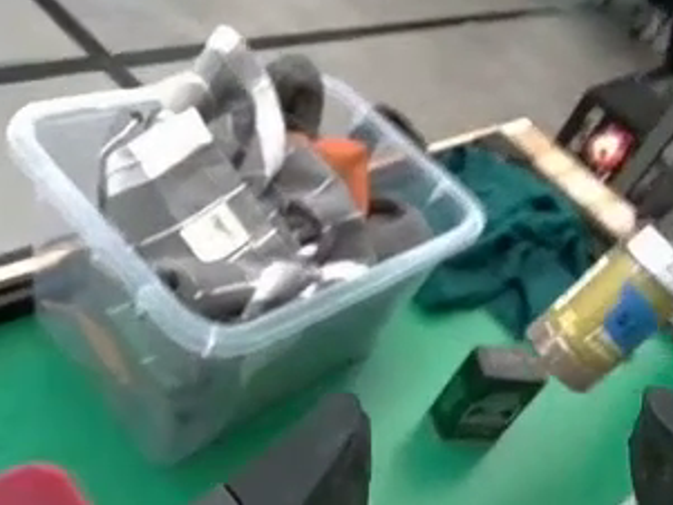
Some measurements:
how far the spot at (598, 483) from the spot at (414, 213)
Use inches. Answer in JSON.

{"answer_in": 10.8}

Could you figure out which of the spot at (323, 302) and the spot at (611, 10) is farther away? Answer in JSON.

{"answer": "spot at (611, 10)"}

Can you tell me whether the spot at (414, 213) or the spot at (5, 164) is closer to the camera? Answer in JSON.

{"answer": "spot at (414, 213)"}

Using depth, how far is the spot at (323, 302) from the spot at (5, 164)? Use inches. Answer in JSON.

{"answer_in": 66.1}

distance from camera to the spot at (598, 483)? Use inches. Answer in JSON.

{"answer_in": 22.0}

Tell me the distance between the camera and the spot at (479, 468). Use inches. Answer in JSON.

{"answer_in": 21.0}

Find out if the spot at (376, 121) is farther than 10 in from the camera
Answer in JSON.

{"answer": true}

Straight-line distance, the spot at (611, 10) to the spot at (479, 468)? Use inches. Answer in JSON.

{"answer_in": 186.4}

